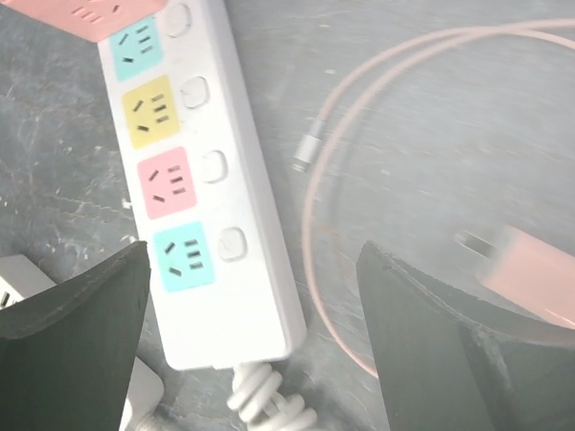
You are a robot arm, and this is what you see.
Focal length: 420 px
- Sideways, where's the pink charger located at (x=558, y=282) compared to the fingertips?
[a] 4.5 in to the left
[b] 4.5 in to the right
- [b]
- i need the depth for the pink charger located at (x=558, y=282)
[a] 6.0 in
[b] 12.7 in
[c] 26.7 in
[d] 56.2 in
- [a]
